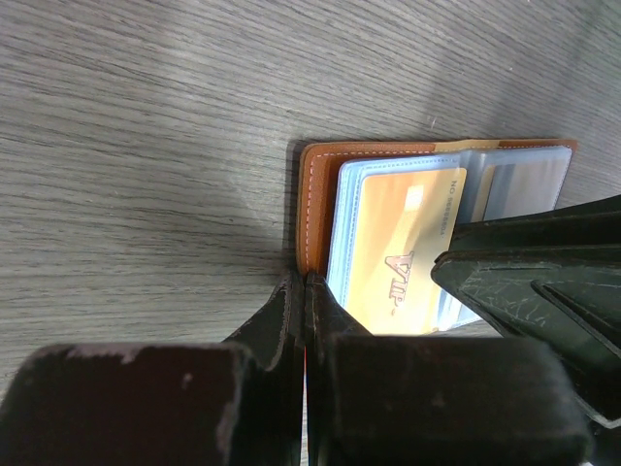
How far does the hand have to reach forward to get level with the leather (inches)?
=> Roughly 0.9 inches.
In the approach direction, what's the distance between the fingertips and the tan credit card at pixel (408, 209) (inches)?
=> Something like 0.9 inches.
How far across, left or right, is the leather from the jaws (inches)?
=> Best guess: 0.3 inches to the right.
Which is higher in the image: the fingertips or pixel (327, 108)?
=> In the image, pixel (327, 108) appears higher than the fingertips.
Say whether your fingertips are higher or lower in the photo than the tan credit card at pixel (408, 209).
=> The fingertips are lower in the photo.
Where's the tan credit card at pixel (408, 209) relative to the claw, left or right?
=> Right.
